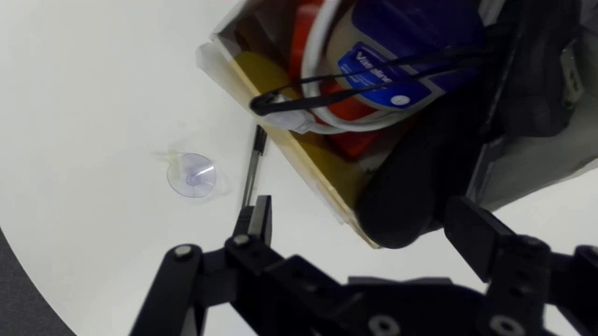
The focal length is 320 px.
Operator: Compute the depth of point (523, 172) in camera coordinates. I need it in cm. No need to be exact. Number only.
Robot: 21
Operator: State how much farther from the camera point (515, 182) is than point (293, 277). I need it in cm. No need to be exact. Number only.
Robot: 12
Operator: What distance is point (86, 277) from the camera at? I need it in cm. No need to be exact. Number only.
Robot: 44
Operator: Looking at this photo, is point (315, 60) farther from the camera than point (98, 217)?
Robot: No.
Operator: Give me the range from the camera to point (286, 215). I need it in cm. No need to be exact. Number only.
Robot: 35
